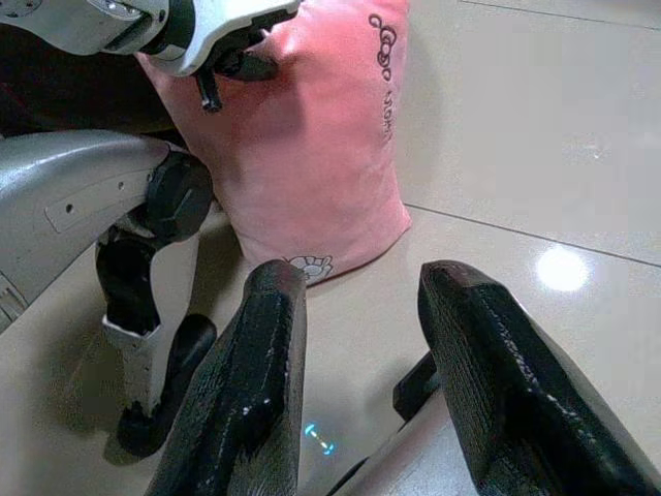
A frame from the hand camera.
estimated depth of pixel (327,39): 364 mm
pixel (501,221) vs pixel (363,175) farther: Pixel (501,221)
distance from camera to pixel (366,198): 500 mm
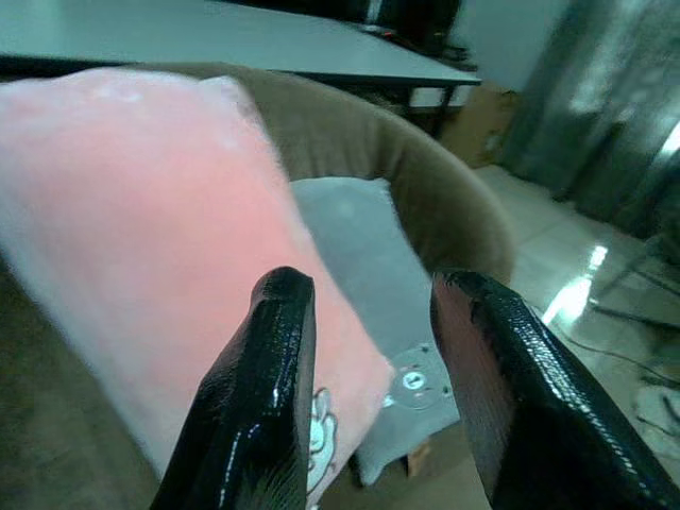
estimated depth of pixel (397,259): 591 mm
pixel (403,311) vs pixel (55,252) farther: Pixel (403,311)
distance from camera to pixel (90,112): 308 mm
